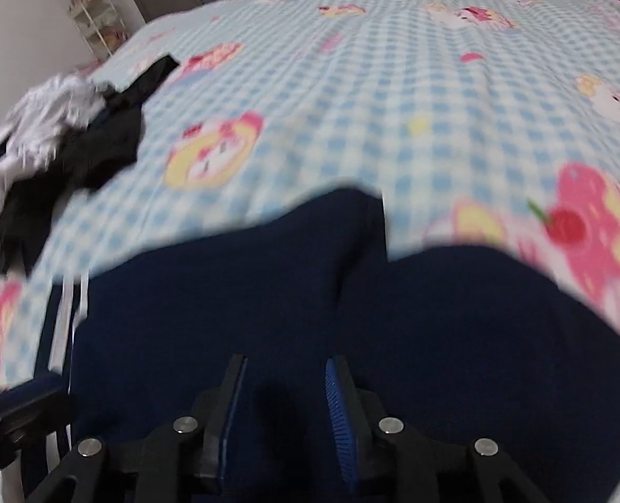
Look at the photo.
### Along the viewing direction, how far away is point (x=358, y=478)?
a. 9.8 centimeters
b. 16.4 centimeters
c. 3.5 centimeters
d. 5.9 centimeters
d.

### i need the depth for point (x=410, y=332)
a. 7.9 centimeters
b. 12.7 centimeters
b.

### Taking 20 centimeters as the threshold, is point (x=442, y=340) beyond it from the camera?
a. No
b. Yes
a.

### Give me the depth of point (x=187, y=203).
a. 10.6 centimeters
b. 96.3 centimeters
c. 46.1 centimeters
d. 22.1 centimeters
d.

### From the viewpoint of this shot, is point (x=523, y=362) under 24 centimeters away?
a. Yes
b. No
a.

